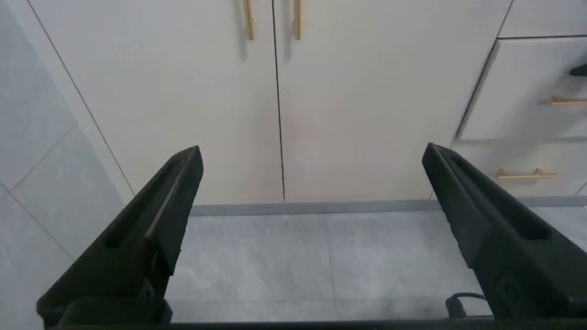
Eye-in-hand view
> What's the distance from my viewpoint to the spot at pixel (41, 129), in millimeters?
547 millimeters
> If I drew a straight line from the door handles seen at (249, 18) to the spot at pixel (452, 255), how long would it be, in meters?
0.807 meters
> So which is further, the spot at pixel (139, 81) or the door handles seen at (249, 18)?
the spot at pixel (139, 81)
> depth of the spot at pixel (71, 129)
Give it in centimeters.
61.7 centimeters
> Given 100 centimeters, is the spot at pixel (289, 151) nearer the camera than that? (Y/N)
Y
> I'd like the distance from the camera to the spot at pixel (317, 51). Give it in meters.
0.561 meters
